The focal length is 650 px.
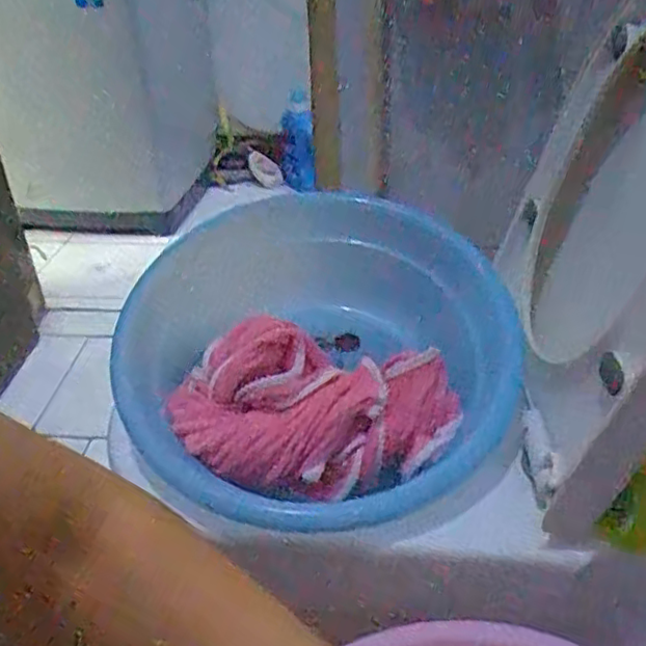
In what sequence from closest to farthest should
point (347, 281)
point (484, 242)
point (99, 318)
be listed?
point (484, 242) < point (347, 281) < point (99, 318)

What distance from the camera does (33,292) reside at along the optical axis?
56.34 inches

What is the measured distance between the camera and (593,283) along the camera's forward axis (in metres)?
0.511

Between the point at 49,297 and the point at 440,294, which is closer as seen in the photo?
the point at 440,294

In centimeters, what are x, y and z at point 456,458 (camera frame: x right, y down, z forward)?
(11.2, 11.4, 54.8)

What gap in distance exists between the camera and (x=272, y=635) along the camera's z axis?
1.128 ft

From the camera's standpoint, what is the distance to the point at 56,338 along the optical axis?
142.6 cm

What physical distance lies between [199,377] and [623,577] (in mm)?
390

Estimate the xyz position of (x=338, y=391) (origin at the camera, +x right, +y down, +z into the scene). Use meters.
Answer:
(0.013, 0.061, 0.585)

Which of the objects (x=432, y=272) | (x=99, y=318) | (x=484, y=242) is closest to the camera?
(x=484, y=242)

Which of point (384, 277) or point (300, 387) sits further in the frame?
point (384, 277)

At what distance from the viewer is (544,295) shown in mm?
547

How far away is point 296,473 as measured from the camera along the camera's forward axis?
571 mm

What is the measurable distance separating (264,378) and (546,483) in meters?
0.249

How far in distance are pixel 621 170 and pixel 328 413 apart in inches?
11.89

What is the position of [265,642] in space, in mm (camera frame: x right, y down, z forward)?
(-30, 168, 343)

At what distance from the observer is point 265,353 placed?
0.584 m

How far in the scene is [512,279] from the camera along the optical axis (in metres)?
0.566

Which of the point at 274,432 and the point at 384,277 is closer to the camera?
the point at 274,432

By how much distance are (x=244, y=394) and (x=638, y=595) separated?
0.357 metres

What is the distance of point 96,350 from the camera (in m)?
1.424

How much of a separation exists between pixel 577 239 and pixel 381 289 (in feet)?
0.780

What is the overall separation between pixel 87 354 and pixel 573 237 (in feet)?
3.842
